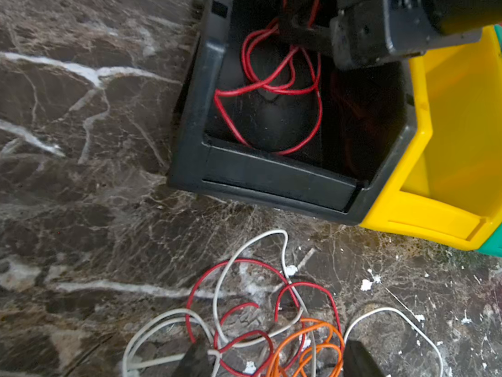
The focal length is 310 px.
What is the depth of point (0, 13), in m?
0.159
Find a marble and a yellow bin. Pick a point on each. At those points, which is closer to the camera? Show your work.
Marble: pixel (21, 240), depth ≈ 13.8 cm
Yellow bin: pixel (460, 179), depth ≈ 26.2 cm
Compare the depths: 13.8 < 26.2
Closer: marble
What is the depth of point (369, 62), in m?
0.122
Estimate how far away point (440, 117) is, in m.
0.287
